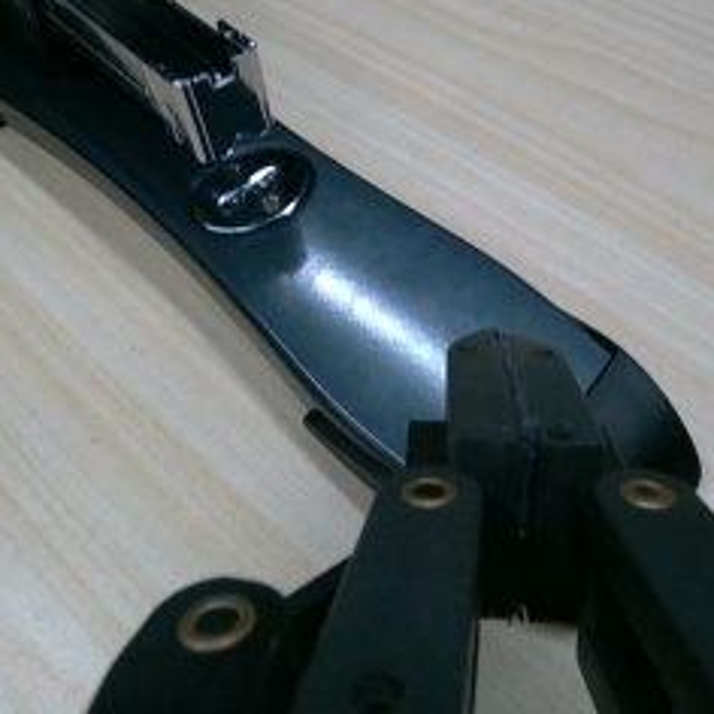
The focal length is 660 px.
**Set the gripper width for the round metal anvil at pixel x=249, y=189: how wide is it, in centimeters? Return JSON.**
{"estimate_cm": 2.5}

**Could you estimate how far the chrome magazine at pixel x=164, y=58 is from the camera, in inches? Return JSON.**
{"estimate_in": 4.8}

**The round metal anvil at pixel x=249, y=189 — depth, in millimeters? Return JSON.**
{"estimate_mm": 143}

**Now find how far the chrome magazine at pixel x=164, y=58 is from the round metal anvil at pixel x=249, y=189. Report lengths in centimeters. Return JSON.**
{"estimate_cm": 3.0}

